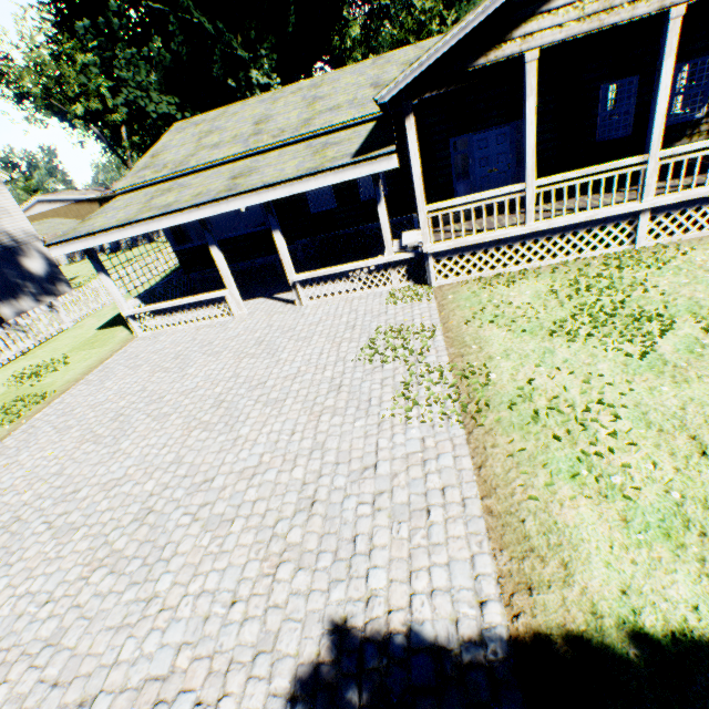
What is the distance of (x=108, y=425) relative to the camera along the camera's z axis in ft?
24.6

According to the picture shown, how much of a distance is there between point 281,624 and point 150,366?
27.3 feet

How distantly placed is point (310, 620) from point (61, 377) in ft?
36.9

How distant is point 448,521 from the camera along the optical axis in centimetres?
392

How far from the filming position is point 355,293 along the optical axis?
34.7 feet

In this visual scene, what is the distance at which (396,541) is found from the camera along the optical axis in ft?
12.7

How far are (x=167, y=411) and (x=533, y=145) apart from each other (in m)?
9.79

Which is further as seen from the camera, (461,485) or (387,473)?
(387,473)

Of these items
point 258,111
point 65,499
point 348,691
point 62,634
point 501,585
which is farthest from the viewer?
point 258,111

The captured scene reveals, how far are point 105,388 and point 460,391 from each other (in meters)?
8.86

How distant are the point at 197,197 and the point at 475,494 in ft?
32.2

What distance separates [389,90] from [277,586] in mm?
8658

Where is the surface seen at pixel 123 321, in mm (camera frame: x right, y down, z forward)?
(-9392, -1329, 14414)

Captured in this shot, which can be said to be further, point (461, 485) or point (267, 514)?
point (267, 514)

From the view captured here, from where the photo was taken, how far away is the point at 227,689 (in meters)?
3.09

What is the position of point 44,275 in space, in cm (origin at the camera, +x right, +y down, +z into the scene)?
(-1849, -473, 2117)

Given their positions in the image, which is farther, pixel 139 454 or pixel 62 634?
pixel 139 454

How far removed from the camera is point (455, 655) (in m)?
2.92

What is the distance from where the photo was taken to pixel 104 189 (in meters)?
61.1

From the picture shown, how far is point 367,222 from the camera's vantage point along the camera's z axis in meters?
13.8

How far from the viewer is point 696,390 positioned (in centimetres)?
464

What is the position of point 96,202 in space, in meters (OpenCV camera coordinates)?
(-40.53, -23.97, 55.78)

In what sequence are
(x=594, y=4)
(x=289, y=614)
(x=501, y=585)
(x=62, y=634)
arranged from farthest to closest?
1. (x=594, y=4)
2. (x=62, y=634)
3. (x=289, y=614)
4. (x=501, y=585)
